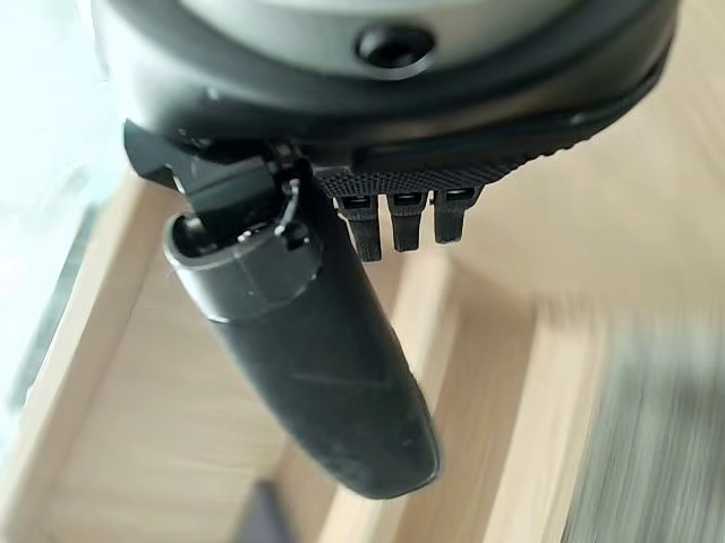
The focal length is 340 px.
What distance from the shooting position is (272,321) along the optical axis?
0.213 feet

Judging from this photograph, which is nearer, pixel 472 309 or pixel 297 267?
pixel 297 267

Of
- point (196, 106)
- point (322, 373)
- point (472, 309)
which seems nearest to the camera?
point (196, 106)

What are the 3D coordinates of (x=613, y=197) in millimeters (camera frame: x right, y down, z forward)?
(166, -55, 225)

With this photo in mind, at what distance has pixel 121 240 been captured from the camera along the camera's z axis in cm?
31.6

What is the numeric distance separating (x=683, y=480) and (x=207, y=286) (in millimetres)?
701

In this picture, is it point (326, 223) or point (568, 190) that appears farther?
point (568, 190)

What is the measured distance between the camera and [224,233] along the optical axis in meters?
0.06

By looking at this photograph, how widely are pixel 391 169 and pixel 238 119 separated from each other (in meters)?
0.03

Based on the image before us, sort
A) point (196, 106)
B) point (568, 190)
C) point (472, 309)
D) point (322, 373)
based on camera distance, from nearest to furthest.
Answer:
point (196, 106) → point (322, 373) → point (568, 190) → point (472, 309)

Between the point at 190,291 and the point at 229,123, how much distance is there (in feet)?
0.10

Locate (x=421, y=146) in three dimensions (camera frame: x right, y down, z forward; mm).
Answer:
(10, -23, 59)

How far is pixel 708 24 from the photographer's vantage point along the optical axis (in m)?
0.14

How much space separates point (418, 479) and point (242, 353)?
5.9 cm

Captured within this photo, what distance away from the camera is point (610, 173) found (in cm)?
21.0

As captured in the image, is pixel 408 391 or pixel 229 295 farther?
pixel 408 391

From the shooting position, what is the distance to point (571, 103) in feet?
0.17

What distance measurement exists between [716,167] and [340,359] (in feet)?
0.80

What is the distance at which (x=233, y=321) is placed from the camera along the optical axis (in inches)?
2.53

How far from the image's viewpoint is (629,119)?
0.583ft

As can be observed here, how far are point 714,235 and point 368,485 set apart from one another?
0.28 metres

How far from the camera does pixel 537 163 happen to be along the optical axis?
217 millimetres

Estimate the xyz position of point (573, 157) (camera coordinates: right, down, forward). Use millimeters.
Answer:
(128, -74, 207)
